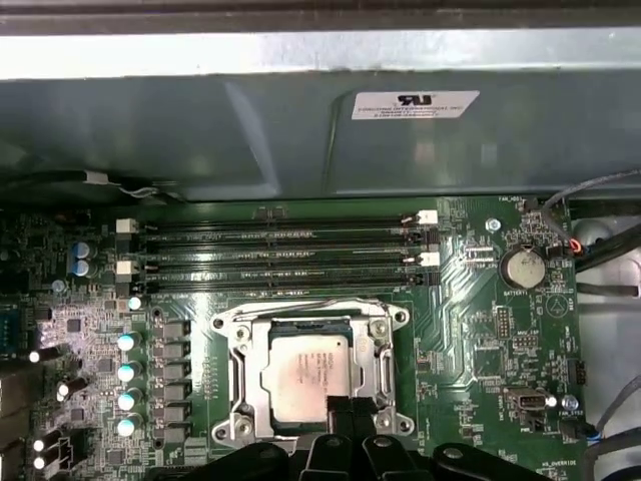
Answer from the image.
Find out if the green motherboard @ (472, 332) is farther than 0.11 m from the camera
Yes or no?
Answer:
Yes
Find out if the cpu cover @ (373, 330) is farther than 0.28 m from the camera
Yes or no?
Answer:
No
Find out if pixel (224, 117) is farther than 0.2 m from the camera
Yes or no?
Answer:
No
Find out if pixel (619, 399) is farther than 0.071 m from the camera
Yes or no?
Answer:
Yes
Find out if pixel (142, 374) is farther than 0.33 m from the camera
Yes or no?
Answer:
No
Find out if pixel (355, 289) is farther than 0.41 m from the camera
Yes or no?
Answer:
No
